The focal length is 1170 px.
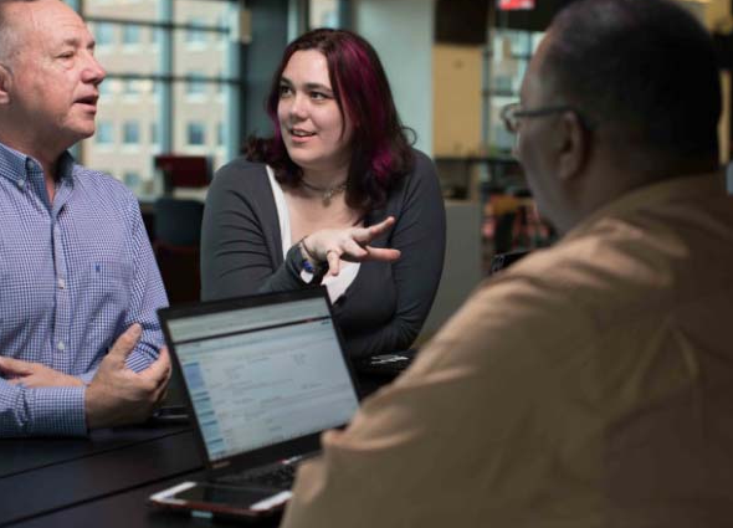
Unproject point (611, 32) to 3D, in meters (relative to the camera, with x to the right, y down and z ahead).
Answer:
(0.23, -0.22, 1.10)

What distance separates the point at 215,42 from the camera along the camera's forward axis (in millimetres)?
12979

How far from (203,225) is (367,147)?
45 cm

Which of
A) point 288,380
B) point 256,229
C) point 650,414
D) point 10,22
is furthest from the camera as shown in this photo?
point 256,229

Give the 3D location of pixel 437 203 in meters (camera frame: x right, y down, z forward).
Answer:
(0.18, -0.15, 2.92)

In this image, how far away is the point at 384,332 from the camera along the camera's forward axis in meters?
2.69

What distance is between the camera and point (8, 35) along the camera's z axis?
85.4 inches

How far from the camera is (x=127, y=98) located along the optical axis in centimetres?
1277

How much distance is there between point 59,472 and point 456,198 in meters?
9.04

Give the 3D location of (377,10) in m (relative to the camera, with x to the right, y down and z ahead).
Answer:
(0.12, -2.88, 13.19)

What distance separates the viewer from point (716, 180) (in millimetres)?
1131

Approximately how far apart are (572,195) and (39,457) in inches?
40.1

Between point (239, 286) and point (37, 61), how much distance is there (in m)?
0.75

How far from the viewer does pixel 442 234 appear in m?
2.91

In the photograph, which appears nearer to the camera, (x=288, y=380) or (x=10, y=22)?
(x=288, y=380)

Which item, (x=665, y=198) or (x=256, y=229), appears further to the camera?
(x=256, y=229)

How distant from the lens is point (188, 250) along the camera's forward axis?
255 inches

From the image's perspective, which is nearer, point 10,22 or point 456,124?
point 10,22

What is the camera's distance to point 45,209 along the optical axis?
2209 millimetres

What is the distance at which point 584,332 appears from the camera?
1001 millimetres

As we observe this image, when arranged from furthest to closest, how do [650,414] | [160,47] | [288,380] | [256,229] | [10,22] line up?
1. [160,47]
2. [256,229]
3. [10,22]
4. [288,380]
5. [650,414]

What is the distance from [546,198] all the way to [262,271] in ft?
5.35

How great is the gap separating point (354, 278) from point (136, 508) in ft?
4.11
